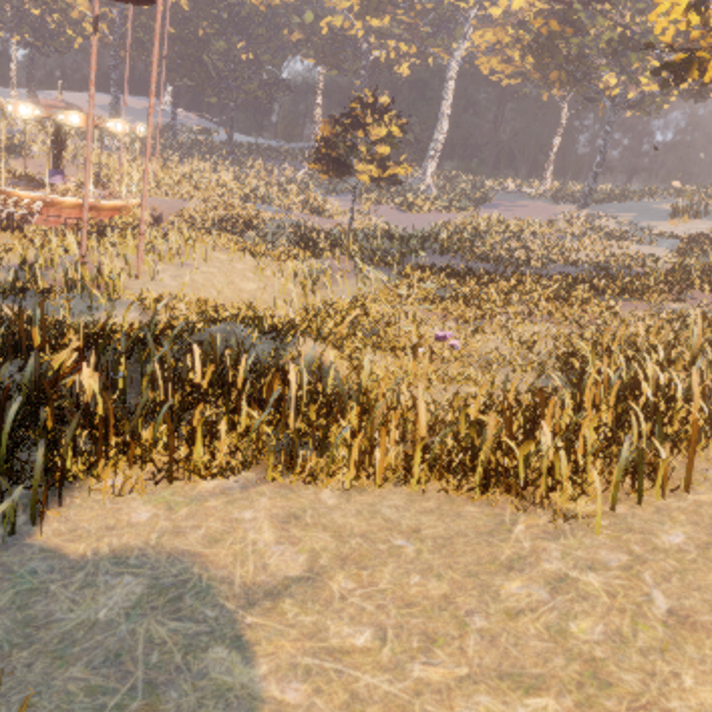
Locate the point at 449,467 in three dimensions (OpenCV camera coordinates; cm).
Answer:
(142, 169, 976)

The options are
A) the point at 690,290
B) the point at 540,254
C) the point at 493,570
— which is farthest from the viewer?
the point at 540,254

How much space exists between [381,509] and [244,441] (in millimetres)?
2719

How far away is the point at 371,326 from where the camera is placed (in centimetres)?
1718

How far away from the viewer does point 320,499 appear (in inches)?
344

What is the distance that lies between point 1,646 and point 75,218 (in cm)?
2779

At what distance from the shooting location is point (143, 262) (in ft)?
76.6

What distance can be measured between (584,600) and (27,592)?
223 inches

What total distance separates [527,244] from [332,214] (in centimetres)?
1507

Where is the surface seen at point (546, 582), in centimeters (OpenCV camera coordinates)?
(207, 247, 703)

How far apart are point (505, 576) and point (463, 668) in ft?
5.03

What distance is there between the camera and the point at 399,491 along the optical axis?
9.07 m

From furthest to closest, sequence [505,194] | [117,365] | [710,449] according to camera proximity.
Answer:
[505,194]
[117,365]
[710,449]

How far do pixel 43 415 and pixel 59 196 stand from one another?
81.1 feet

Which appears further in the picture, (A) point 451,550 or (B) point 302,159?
(B) point 302,159

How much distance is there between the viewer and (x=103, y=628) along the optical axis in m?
6.11

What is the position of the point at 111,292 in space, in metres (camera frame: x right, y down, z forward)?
(-7.54, -1.95, 19.87)

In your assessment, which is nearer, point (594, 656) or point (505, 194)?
point (594, 656)

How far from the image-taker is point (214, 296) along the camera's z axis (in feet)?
71.2

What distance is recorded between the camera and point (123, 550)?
23.8 feet

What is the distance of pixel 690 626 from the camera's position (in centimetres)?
633

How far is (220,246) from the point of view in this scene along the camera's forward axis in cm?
2754

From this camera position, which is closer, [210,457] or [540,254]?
[210,457]
